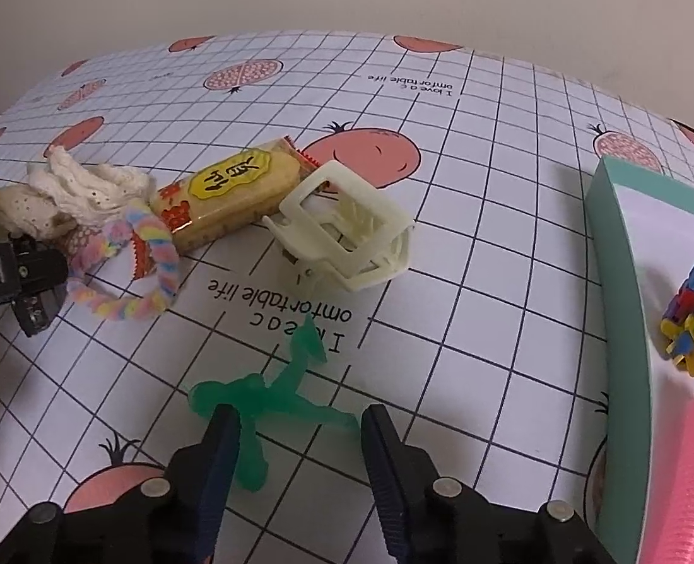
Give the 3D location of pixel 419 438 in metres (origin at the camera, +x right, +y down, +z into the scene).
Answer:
(0.026, 0.053, 0.124)

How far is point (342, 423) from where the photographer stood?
12.9 centimetres

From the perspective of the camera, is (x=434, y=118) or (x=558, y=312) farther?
(x=434, y=118)

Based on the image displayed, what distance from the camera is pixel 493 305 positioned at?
15.3 centimetres

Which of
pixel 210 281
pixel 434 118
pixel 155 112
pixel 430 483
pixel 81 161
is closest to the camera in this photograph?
pixel 430 483

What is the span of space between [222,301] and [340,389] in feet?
0.21

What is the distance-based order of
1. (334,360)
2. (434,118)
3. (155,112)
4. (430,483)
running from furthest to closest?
(155,112) > (434,118) > (334,360) > (430,483)

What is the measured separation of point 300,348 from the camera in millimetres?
144

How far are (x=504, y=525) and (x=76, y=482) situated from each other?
154 mm

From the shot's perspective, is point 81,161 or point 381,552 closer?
point 381,552

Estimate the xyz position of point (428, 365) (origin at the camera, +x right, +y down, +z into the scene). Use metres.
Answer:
(0.031, 0.030, 0.139)

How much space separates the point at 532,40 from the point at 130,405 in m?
0.45

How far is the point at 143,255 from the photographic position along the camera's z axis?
0.532ft

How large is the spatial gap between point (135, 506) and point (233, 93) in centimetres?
30.7

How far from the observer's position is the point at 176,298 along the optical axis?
16.5 centimetres

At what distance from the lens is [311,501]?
112mm

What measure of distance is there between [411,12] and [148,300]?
38.1cm

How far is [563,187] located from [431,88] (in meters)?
0.13

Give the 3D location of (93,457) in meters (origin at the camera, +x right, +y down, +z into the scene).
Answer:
(-0.101, 0.070, 0.120)

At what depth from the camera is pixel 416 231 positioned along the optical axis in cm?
17.9

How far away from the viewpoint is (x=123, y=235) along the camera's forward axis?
17.5cm

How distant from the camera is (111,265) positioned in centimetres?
18.1

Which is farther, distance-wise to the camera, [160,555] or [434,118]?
[434,118]
